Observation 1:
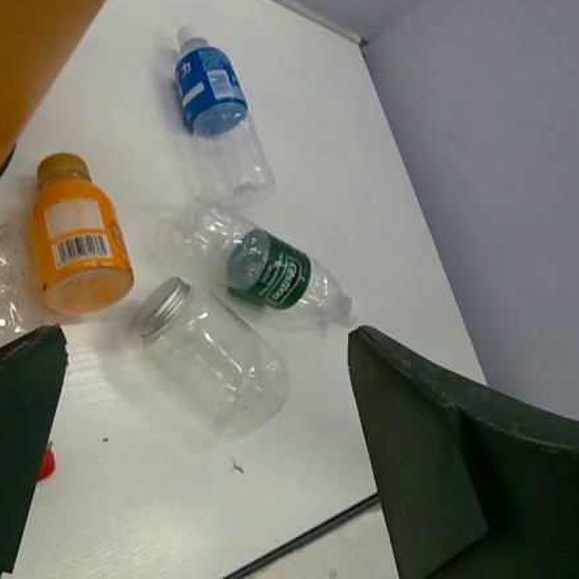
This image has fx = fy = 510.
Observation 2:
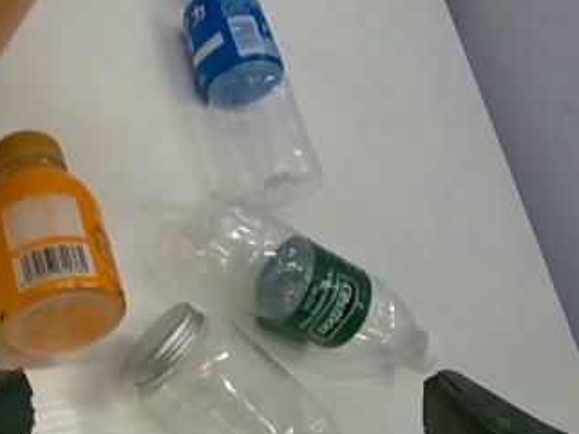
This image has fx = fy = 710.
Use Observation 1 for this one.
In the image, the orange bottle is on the left.
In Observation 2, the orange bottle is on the left.
